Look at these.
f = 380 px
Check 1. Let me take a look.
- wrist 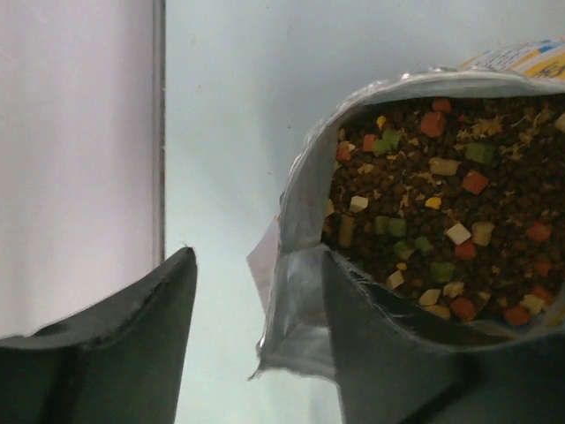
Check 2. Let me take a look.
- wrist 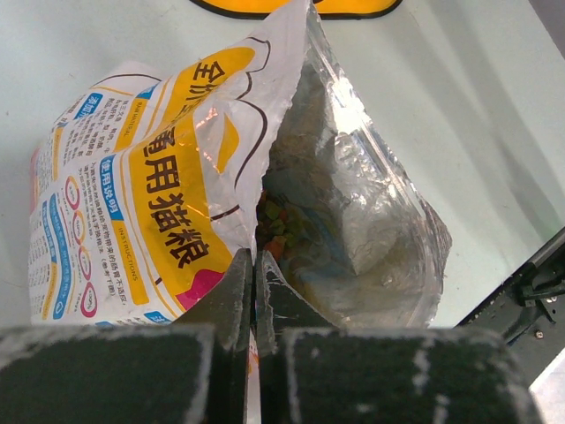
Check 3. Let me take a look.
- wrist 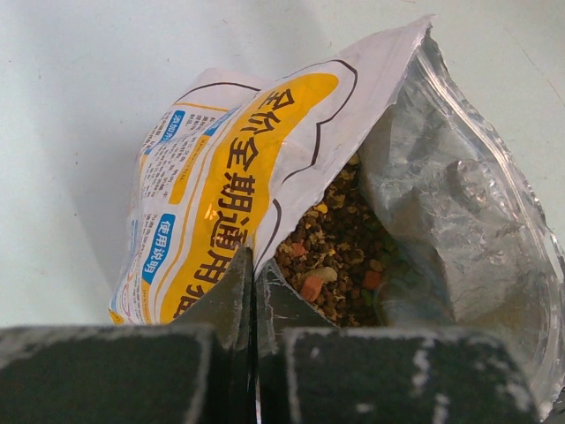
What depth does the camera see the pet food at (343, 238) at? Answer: 29.0cm
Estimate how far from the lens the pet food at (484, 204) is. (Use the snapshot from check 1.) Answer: 26.3cm
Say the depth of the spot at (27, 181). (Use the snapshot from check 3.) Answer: 41.4cm
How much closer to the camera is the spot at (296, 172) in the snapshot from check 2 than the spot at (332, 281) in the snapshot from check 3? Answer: 3.9cm
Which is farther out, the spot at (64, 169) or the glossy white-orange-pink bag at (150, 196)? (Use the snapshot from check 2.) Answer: the spot at (64, 169)
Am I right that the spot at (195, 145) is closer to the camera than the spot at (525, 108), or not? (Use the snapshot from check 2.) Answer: yes
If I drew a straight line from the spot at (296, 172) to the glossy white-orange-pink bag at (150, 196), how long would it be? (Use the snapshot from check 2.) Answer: 9.9cm
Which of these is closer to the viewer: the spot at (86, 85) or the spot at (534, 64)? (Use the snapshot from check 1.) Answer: the spot at (534, 64)
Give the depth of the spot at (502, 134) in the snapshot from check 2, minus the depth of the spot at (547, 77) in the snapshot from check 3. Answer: 18.2cm
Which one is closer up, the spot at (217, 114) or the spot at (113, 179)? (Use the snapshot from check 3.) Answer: the spot at (217, 114)
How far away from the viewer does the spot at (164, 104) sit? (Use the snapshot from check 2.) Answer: 21.7cm
